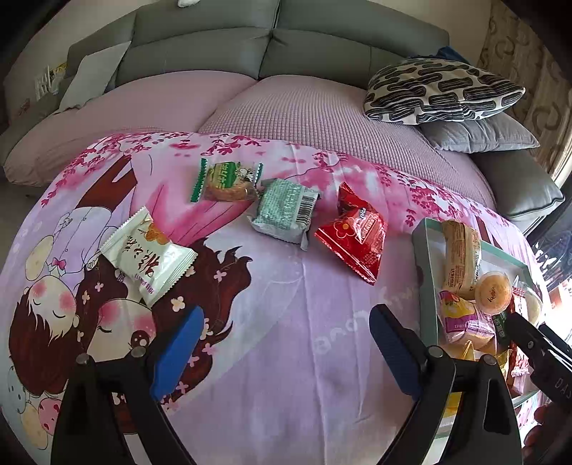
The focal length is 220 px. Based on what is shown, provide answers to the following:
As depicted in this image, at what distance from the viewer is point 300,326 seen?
0.168 metres

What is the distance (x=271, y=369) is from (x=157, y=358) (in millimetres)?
103

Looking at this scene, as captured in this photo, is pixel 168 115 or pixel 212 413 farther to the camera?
pixel 168 115

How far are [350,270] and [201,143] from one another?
0.277 m

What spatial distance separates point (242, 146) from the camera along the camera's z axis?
290 millimetres

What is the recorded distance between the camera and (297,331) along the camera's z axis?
0.165 meters

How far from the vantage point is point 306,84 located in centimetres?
52.2

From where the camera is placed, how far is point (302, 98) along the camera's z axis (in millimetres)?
433

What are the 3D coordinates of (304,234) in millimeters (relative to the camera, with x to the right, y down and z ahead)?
(18, -11, 200)

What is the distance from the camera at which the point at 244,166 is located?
0.241m

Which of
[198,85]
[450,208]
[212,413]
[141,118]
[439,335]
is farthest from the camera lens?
[198,85]

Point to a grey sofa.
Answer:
(271,47)

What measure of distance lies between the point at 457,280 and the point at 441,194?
7.57 inches

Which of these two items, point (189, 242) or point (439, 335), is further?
point (189, 242)

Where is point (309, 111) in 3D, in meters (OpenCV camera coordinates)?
(0.049, -0.278, 0.390)

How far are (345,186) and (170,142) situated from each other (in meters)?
0.276

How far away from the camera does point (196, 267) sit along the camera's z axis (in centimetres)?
18.5

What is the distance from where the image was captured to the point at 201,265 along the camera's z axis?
0.186 meters
